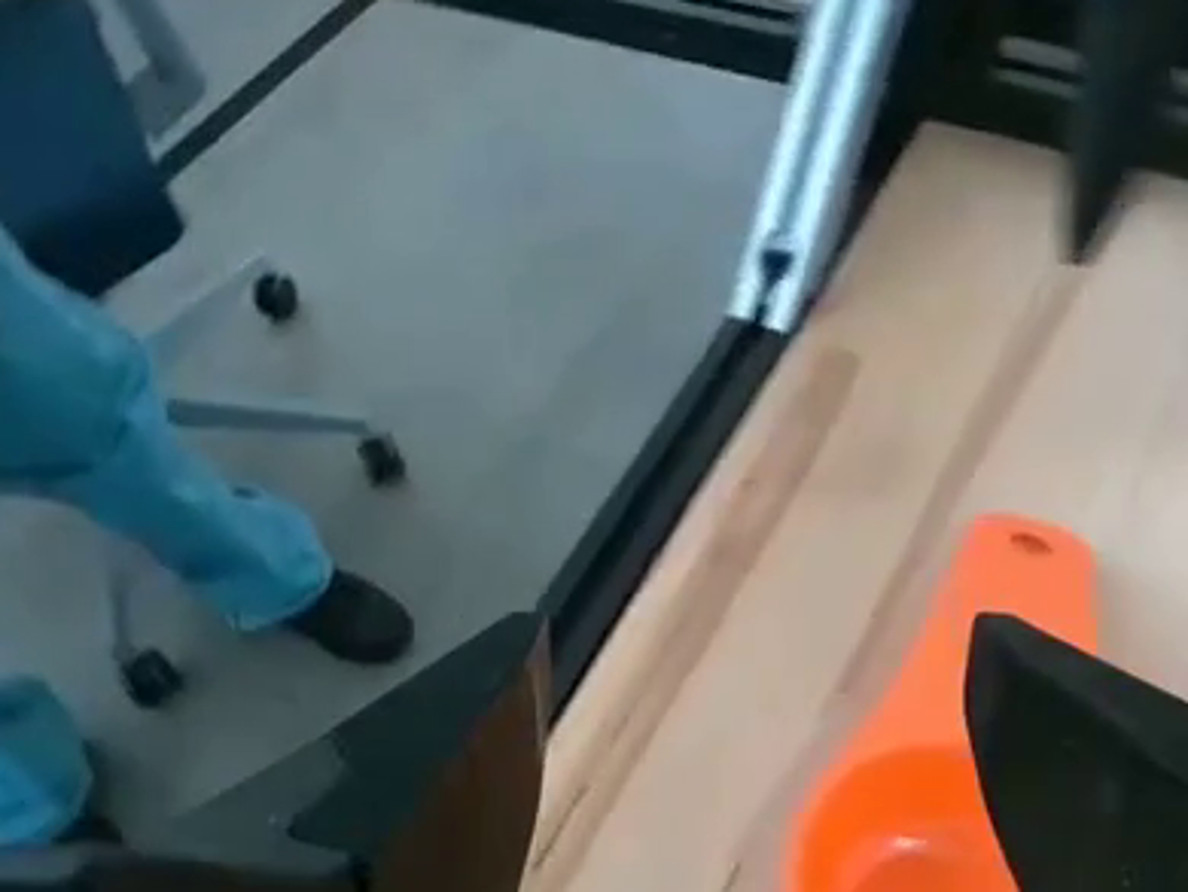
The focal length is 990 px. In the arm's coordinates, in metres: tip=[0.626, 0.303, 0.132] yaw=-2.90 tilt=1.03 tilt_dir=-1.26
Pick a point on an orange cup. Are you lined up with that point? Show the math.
Orange cup: at (921, 847)
Where the gripper would land, going straight down: (787, 890)
Error right in the picture: about 0.026 m
Error up in the picture: about 0.011 m
Picture right, in the arm's axes = (cos(yaw), sin(yaw)) = (cos(-2.90), sin(-2.90)) = (-0.971, -0.239)
Picture up, in the arm's axes = (-sin(yaw), cos(yaw)) = (0.239, -0.971)
Move = error right * picture right + error up * picture up = 0.026 * (-0.971, -0.239) + 0.011 * (0.239, -0.971) = (-0.023, -0.017) m
Goal = tip + move = (0.626, 0.303) + (-0.023, -0.017) = (0.603, 0.286) m
Length of the move = sqrt((-0.023)^2 + (-0.017)^2) = 0.029 m
Lined up (within 0.02 m)? 0.029 >= 0.02, so no
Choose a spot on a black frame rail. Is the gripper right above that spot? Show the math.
Black frame rail: at (689, 421)
Where the gripper would land, going straight down: (787, 890)
Error right in the picture: about -0.019 m
Error up in the picture: about 0.136 m
Picture right, in the arm's axes = (cos(yaw), sin(yaw)) = (cos(-2.90), sin(-2.90)) = (-0.971, -0.239)
Picture up, in the arm's axes = (-sin(yaw), cos(yaw)) = (0.239, -0.971)
Move = error right * picture right + error up * picture up = -0.019 * (-0.971, -0.239) + 0.136 * (0.239, -0.971) = (0.051, -0.128) m
Goal = tip + move = (0.626, 0.303) + (0.051, -0.128) = (0.677, 0.175) m
Length of the move = sqrt(0.051^2 + (-0.128)^2) = 0.138 m
Lined up (within 0.02 m)? 0.138 >= 0.02, so no
